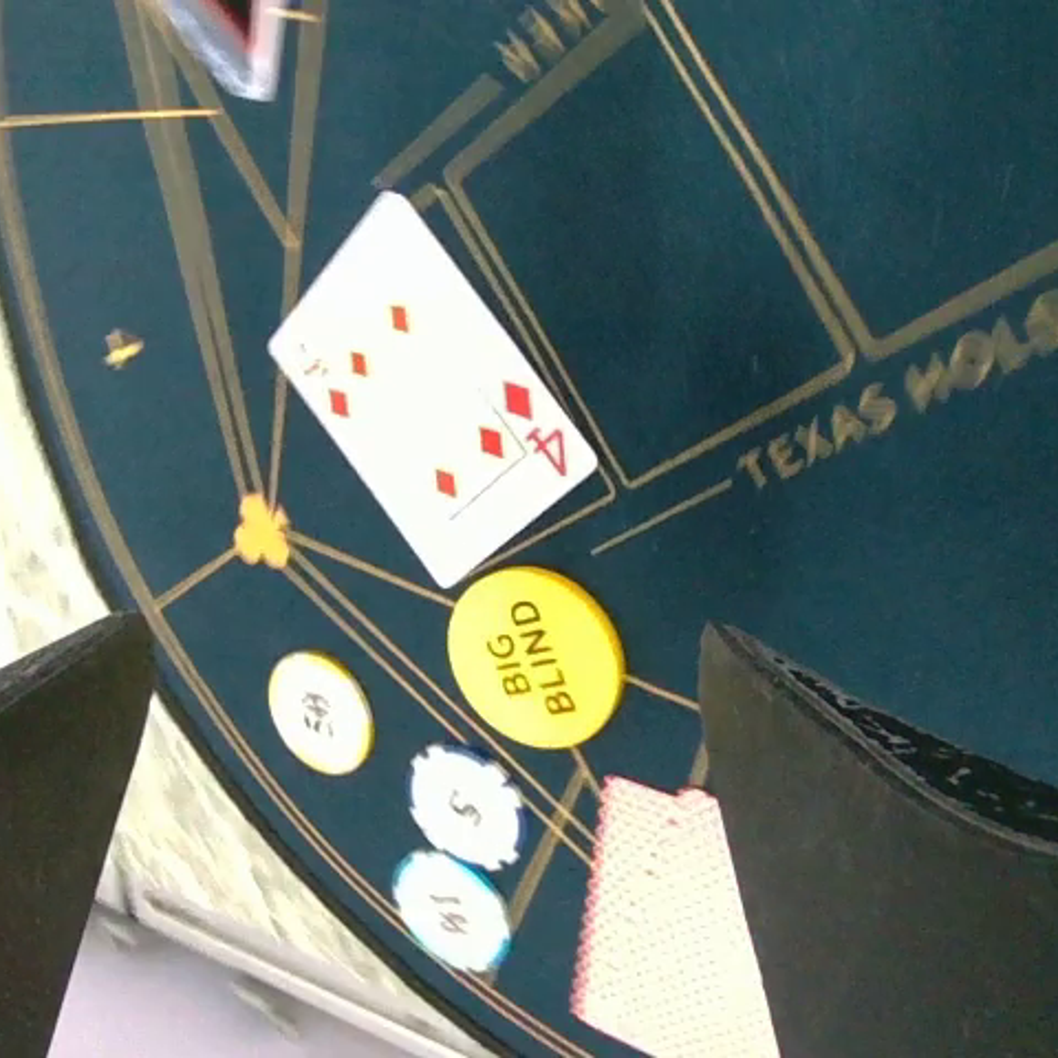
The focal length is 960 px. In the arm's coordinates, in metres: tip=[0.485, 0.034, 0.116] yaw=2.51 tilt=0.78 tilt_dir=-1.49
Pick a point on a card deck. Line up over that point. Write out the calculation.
Card deck: pixel (406, 369)
Spot straight below the gripper: (660, 498)
Error right in the picture ≈ -0.073 m
Error up in the picture ≈ 0.025 m
Picture right, in the arm's axes = (cos(yaw), sin(yaw)) = (cos(2.51), sin(2.51)) = (-0.807, 0.590)
Picture up, in the arm's axes = (-sin(yaw), cos(yaw)) = (-0.590, -0.807)
Move = error right · picture right + error up · picture up = -0.073 · (-0.807, 0.590) + 0.025 · (-0.590, -0.807) = (0.044, -0.063) m
Target = tip + move = (0.485, 0.034) + (0.044, -0.063) = (0.529, -0.029) m
Distance to move = √(0.044² + (-0.063)²) = 0.077 m
Lined up already (within 0.02 m)? 0.077 ≥ 0.02, so no
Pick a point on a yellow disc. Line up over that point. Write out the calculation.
Yellow disc: pixel (536, 660)
Spot straight below the gripper: (660, 498)
Error right in the picture ≈ -0.028 m
Error up in the picture ≈ -0.048 m
Picture right, in the arm's axes = (cos(yaw), sin(yaw)) = (cos(2.51), sin(2.51)) = (-0.807, 0.590)
Picture up, in the arm's axes = (-sin(yaw), cos(yaw)) = (-0.590, -0.807)
Move = error right · picture right + error up · picture up = -0.028 · (-0.807, 0.590) + (-0.048) · (-0.590, -0.807) = (0.051, 0.022) m
Target = tip + move = (0.485, 0.034) + (0.051, 0.022) = (0.536, 0.056) m
Distance to move = √(0.051² + 0.022²) = 0.056 m
Lined up already (within 0.02 m)? 0.056 ≥ 0.02, so no
